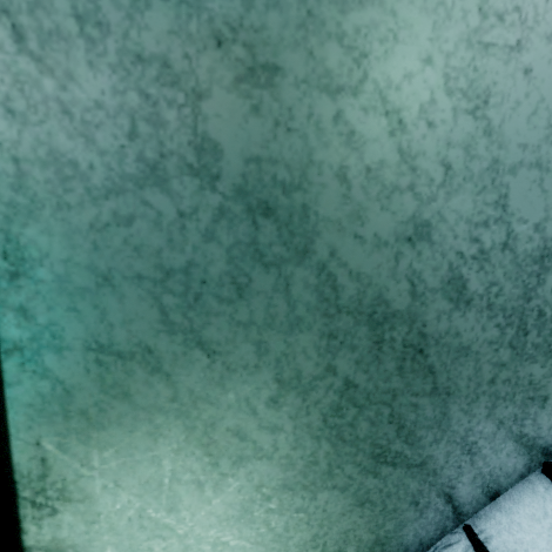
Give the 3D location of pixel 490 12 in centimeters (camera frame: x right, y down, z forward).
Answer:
(31, -38, 51)

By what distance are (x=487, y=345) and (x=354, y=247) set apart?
331 millimetres

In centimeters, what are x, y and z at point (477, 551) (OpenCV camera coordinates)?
(40, 54, 79)

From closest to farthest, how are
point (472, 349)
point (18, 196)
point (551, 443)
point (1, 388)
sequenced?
point (18, 196) → point (1, 388) → point (472, 349) → point (551, 443)

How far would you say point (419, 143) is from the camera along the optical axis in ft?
1.83

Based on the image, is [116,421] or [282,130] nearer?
[282,130]

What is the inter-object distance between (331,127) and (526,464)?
2.63 feet

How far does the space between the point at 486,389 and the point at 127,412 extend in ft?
2.15

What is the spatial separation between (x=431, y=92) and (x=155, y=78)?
0.39 meters

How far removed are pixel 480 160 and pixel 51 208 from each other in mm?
648

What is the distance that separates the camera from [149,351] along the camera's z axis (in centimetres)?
62

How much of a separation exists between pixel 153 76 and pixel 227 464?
65 cm

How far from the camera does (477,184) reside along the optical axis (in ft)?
1.94

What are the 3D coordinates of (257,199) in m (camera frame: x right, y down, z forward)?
(-0.03, -0.12, 0.56)

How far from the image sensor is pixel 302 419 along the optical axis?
70 centimetres

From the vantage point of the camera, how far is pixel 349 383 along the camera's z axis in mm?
686

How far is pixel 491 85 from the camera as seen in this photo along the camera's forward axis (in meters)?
0.54

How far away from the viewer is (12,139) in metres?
0.49

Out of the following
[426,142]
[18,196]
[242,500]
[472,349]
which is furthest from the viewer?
[242,500]

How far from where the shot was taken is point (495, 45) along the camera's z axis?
0.52 meters

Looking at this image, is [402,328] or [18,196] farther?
[402,328]

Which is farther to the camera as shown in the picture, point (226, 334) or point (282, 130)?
point (226, 334)

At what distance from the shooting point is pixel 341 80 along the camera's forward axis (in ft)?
1.68
